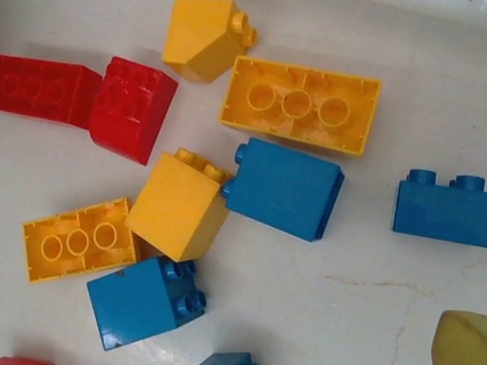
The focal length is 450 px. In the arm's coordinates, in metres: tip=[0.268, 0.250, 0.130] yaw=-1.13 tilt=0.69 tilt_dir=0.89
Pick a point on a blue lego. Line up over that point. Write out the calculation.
Blue lego: at (285, 188)
Where the gripper would land: (298, 281)
Error right in the picture ≈ 0.001 m
Error up in the picture ≈ 0.038 m
Picture right, in the arm's axes = (cos(yaw), sin(yaw)) = (cos(-1.13), sin(-1.13)) = (0.427, -0.904)
Picture up, in the arm's axes = (-sin(yaw), cos(yaw)) = (0.904, 0.427)
Move = error right × picture right + error up × picture up = 0.001 × (0.427, -0.904) + 0.038 × (0.904, 0.427) = (0.035, 0.015) m
Target = tip + move = (0.268, 0.250) + (0.035, 0.015) = (0.303, 0.265) m
Length of the move = √(0.035² + 0.015²) = 0.038 m
Lined up before moving (within 0.02 m)? 0.038 ≥ 0.02, so no
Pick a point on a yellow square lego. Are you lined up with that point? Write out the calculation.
Yellow square lego: at (179, 211)
Where the gripper would land: (298, 281)
Error right in the picture ≈ -0.045 m
Error up in the picture ≈ 0.030 m
Picture right, in the arm's axes = (cos(yaw), sin(yaw)) = (cos(-1.13), sin(-1.13)) = (0.427, -0.904)
Picture up, in the arm's axes = (-sin(yaw), cos(yaw)) = (0.904, 0.427)
Move = error right × picture right + error up × picture up = -0.045 × (0.427, -0.904) + 0.030 × (0.904, 0.427) = (0.008, 0.053) m
Target = tip + move = (0.268, 0.250) + (0.008, 0.053) = (0.276, 0.303) m
Length of the move = √(0.008² + 0.053²) = 0.054 m
Lined up (within 0.02 m)? 0.054 ≥ 0.02, so no
